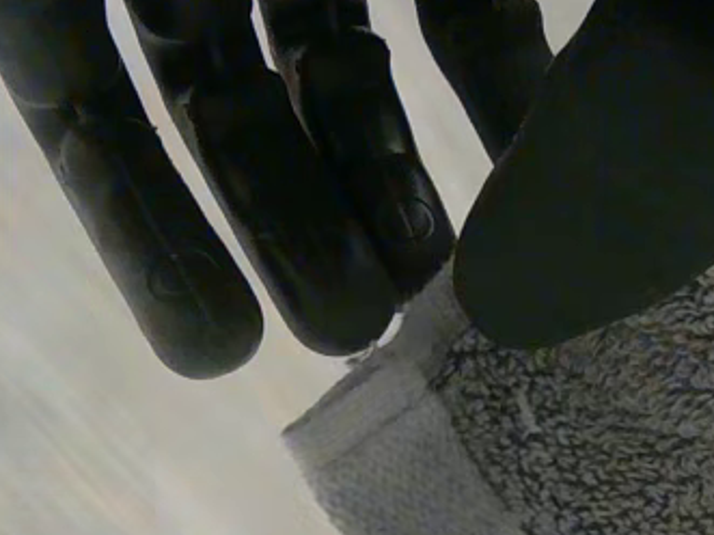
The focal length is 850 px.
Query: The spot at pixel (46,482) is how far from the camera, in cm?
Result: 66.9 cm.
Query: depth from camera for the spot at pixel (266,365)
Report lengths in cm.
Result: 69.0 cm.
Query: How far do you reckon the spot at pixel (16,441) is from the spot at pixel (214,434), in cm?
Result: 14.8 cm.
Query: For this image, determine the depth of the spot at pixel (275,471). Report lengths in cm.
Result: 69.8 cm.
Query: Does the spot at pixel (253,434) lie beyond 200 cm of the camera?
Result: No.
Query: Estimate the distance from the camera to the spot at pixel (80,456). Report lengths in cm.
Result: 67.1 cm.
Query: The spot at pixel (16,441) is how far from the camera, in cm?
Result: 66.3 cm.
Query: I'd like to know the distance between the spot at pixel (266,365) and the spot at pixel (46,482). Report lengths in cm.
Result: 19.2 cm.
